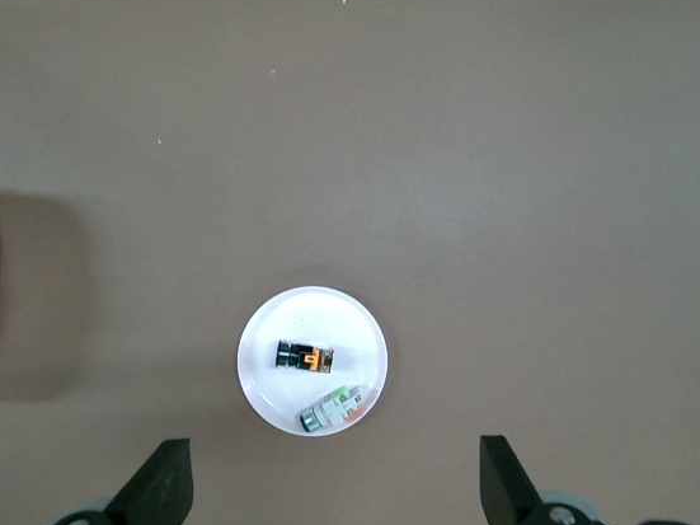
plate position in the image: (266, 337)
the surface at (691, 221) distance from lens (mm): 614
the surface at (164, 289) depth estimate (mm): 623
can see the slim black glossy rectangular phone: No
